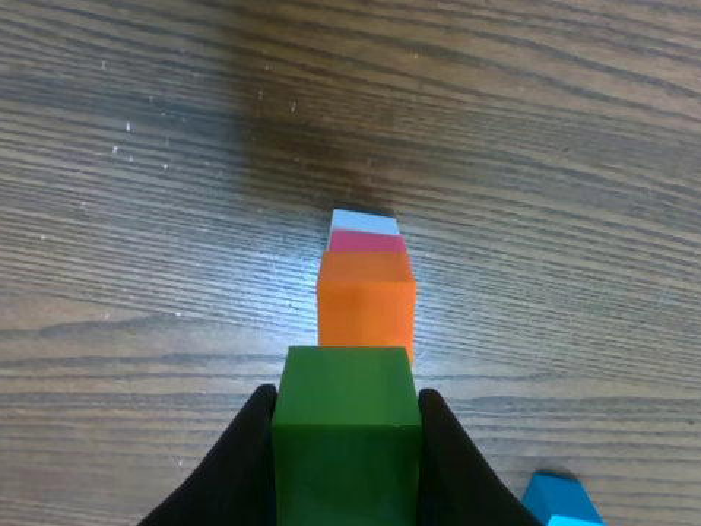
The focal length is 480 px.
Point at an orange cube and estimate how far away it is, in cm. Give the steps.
Location: (368, 310)
Edge pixels: (317, 306), (414, 306)
Apparent span = 414 - 317 = 97 px
Actual span: about 2.6 cm
Distance from the camera = focal length * actual span / apparent span = 480 * 2.6 / 97 = 12.9 cm
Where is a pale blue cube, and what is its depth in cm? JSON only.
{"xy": [364, 221], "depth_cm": 18.3}
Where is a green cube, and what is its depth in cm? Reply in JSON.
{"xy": [346, 417], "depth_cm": 8.6}
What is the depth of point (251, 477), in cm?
7.7
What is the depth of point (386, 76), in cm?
18.0
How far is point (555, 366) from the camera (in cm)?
21.9
